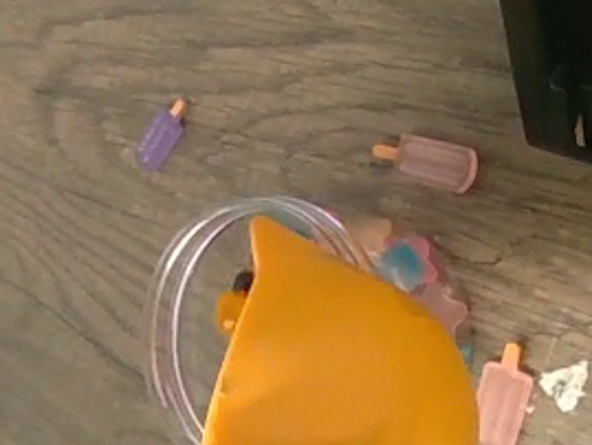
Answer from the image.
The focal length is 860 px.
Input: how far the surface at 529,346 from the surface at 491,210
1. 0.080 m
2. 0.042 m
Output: 2.
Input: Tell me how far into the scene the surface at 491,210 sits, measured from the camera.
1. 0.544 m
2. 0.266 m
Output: 2.
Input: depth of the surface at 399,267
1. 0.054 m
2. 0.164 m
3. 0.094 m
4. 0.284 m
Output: 4.
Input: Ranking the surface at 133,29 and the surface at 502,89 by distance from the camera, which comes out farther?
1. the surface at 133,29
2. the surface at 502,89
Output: 1.
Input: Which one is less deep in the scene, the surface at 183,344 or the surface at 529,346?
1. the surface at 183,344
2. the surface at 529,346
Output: 2.
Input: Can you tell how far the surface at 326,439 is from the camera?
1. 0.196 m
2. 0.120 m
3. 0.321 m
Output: 2.
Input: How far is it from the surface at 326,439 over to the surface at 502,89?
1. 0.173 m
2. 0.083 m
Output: 1.
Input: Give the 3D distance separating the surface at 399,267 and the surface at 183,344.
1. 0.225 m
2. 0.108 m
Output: 2.
